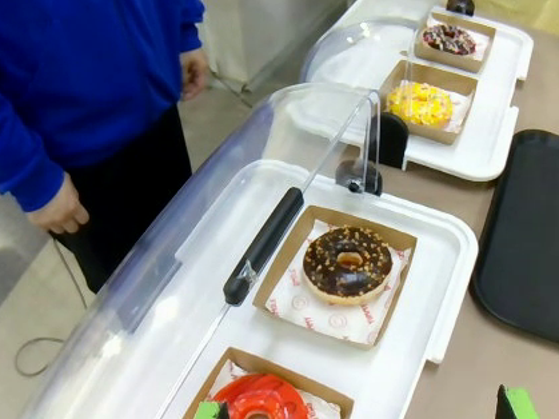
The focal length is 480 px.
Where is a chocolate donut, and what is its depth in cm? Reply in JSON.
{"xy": [348, 260], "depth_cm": 50.8}
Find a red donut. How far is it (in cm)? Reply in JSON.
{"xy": [256, 394], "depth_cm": 41.1}
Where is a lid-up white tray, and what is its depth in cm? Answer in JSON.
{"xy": [476, 156], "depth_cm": 63.3}
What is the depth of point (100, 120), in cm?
66.1
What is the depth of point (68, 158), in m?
0.668
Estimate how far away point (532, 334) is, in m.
0.483
